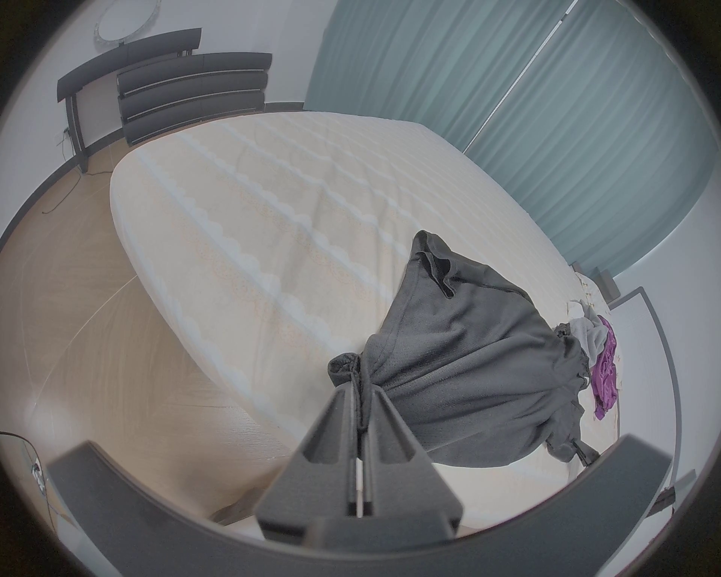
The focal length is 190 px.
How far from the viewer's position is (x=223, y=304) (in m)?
0.138

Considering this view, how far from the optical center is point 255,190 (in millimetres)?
202

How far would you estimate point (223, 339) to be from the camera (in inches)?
5.05

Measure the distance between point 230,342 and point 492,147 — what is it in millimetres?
1761

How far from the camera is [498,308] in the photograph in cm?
24.9

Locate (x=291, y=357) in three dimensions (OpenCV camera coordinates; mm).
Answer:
(-52, 53, 140)

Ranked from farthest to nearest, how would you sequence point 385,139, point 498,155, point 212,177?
point 498,155 → point 385,139 → point 212,177

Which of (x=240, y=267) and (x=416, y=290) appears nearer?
(x=240, y=267)

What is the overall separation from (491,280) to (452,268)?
11.9cm

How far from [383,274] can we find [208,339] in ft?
0.580

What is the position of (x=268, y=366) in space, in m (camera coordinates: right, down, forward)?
(-0.068, 0.058, 0.131)

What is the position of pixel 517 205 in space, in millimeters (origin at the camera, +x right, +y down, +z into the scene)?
(920, -483, 889)

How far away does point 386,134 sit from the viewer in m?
0.527

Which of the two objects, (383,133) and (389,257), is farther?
(383,133)

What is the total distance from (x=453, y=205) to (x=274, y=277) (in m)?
0.409

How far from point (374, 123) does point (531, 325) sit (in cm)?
75.6

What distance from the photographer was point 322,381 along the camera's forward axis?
5.49 inches

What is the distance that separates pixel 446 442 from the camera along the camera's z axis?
129 millimetres

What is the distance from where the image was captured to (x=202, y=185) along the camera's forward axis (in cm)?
17.7

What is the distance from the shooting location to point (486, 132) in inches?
39.45

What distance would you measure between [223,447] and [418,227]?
26.26 inches

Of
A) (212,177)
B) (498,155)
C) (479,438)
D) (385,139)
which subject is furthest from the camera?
(498,155)

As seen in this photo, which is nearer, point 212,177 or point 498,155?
point 212,177
